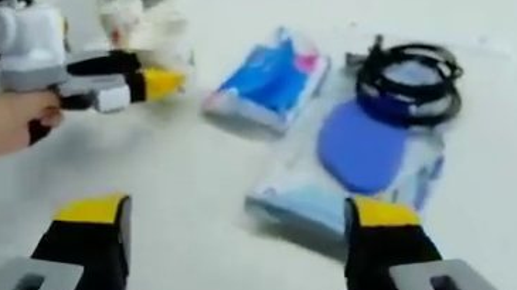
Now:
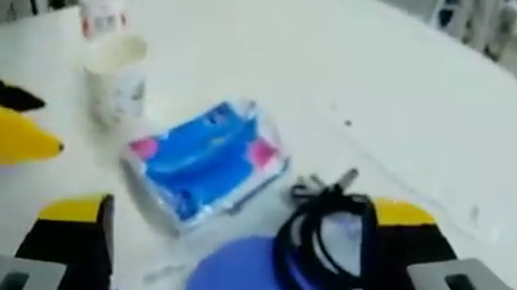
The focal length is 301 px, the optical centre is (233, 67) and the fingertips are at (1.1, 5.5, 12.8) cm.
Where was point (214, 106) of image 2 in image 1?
[251, 51]
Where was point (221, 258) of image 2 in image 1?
[331, 124]
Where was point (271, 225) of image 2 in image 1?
[348, 91]
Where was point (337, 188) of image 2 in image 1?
[377, 48]
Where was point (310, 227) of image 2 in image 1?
[377, 75]
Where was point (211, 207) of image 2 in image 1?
[294, 107]
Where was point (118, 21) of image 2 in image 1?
[142, 21]
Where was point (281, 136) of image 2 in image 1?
[314, 43]
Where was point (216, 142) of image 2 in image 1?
[268, 67]
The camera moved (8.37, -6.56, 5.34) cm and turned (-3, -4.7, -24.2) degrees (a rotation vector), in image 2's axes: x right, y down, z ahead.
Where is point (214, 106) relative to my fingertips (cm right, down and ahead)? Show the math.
In image 1: (251, 51)
Lens distortion: small
Without the rotation = (251, 51) rotated by (3, 4.7, 24.2) degrees = (284, 49)
Parallax in x = 284 - 214 = 70 px
Pixels from centre = 284 - 233 = 51 px
Depth = (focal length * move right - pixels from centre * move ahead) / parallax = (301 * 8.37 - 51 * 5.34) / 70 = (2519.37 - 272.34) / 70 = 2247.03 / 70 = 32.1 cm
Right of the camera = (x - centre x) * depth / focal length = (214 - 233) * 32.1 / 301 = -2.0 cm
Down from the camera = (y - centre y) * depth / focal length = (106 - 67) * 32.1 / 301 = 4.2 cm
From the fingertips = (right, down, depth) - fingertips = (-2.0, 4.2, 32.1) - (1.1, 5.5, 12.8) = (-3.1, -1.3, 19.3) cm
Between the fingers? no
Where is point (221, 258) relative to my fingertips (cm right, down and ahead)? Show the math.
In image 1: (331, 124)
Lens distortion: too large to triangulate
Depth by eye ≈ 18.1 cm
Right of the camera ≈ -0.9 cm
Down from the camera ≈ 13.5 cm
From the fingertips = (right, down, depth) - fingertips = (-0.9, 13.5, 18.1) - (1.1, 5.5, 12.8) = (-2.0, 8.0, 5.3) cm
Between the fingers? no
